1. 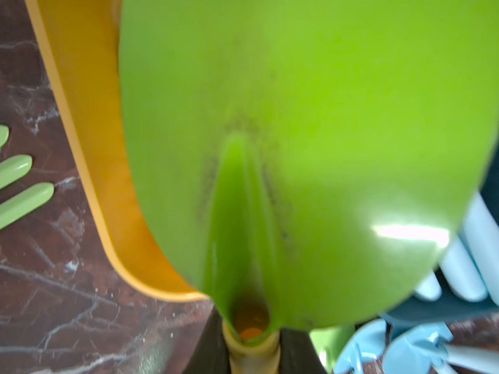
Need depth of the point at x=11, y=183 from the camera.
19.5 cm
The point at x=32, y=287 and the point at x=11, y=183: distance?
10.1 cm
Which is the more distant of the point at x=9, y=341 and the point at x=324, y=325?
The point at x=9, y=341
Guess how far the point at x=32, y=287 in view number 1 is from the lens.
21.8 cm
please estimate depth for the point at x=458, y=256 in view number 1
17.9 cm
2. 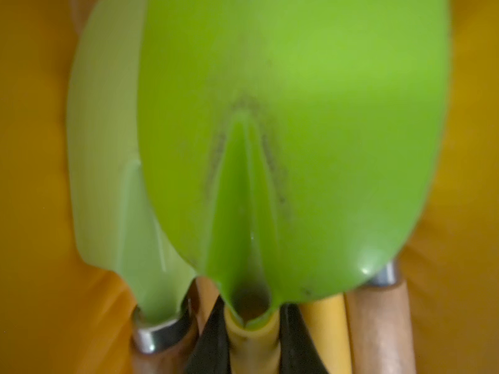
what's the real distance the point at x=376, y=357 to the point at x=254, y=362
7.6 cm
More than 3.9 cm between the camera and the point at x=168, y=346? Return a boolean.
True
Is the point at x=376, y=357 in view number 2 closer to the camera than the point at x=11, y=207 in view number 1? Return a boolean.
True
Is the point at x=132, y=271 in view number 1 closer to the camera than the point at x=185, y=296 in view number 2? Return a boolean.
False
